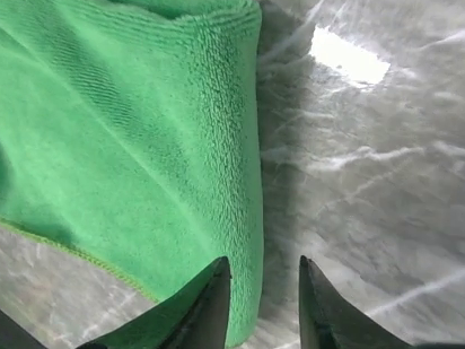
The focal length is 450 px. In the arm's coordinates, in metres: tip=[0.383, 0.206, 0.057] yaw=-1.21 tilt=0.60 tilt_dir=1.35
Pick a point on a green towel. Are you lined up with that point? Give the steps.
Green towel: pixel (90, 88)
Where the gripper would land if lowered straight down: (314, 214)
Error right in the image ≈ -0.082 m
Error up in the image ≈ 0.047 m
Image right, in the arm's axes = (cos(yaw), sin(yaw)) = (cos(-1.21), sin(-1.21)) = (0.353, -0.936)
Image up, in the arm's axes = (-sin(yaw), cos(yaw)) = (0.936, 0.353)
Move = error right · image right + error up · image up = -0.082 · (0.353, -0.936) + 0.047 · (0.936, 0.353) = (0.015, 0.093) m
Goal = tip + move = (0.383, 0.206) + (0.015, 0.093) = (0.398, 0.299) m
Distance to move = √(0.015² + 0.093²) = 0.094 m
Lined up (within 0.02 m)? 0.094 ≥ 0.02, so no
